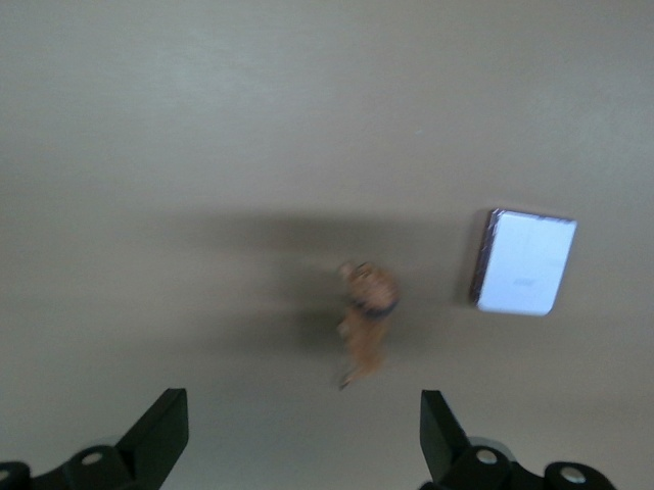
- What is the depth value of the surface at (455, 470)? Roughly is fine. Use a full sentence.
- From the viewpoint of this photo, the surface at (455, 470) is 100 millimeters away.
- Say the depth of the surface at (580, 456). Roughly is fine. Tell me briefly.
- The surface at (580, 456) sits 421 millimeters from the camera.
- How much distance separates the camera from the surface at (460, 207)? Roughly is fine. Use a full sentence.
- Judging by eye, the surface at (460, 207) is 333 millimeters from the camera.
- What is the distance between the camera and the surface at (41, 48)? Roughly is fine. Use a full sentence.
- In this image, the depth of the surface at (41, 48) is roughly 264 millimeters.
